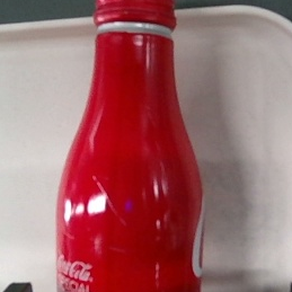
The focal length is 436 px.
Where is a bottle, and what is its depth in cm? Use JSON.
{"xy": [135, 209], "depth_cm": 13.5}
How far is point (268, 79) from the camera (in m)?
0.177
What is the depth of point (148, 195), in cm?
13.6
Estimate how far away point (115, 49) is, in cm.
14.3
